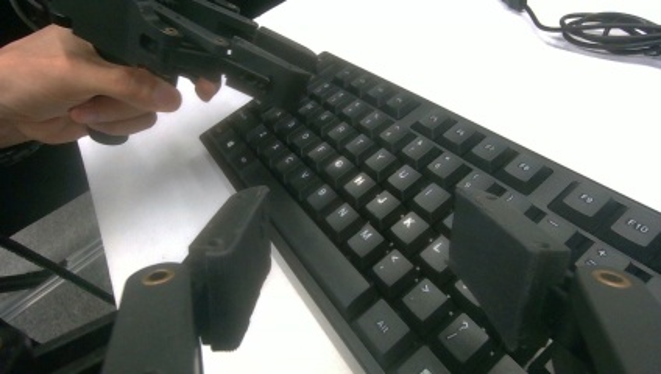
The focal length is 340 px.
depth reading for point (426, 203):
162 mm.
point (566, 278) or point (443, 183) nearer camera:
Point (566, 278).
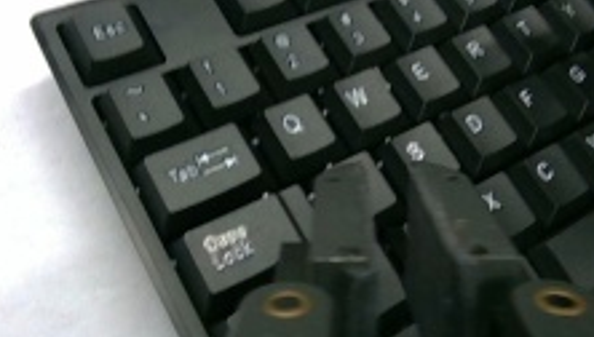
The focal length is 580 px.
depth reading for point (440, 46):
155 mm.
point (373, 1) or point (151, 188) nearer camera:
Point (151, 188).
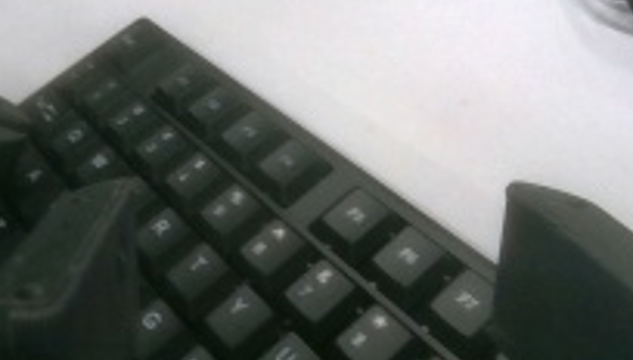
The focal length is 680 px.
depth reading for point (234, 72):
263 mm.
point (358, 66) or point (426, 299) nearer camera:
Point (426, 299).
